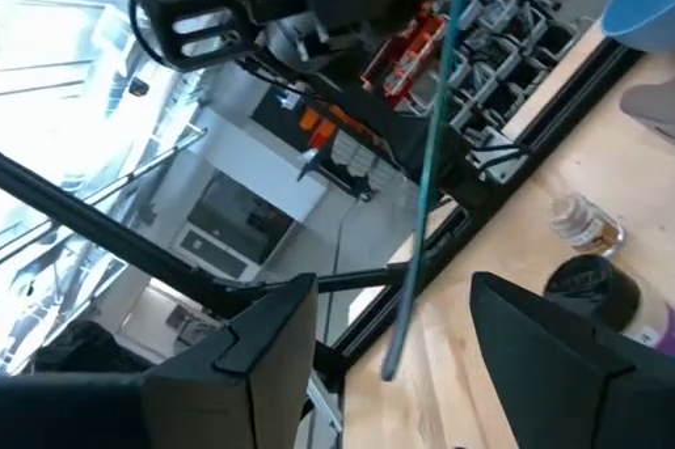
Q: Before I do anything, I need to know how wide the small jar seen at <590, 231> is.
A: 3.8 centimetres
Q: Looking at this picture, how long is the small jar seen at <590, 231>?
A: 6.7 centimetres
